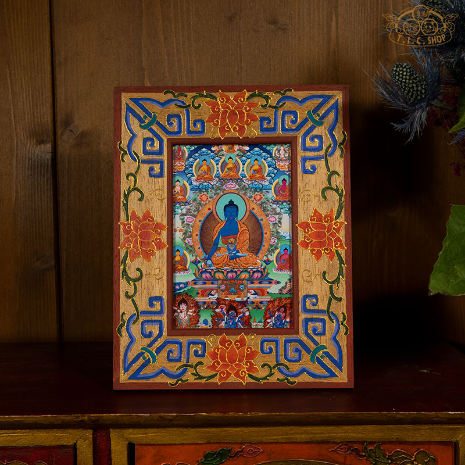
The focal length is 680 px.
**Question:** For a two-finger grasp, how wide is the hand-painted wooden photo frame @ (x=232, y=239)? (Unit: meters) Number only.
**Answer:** 0.18

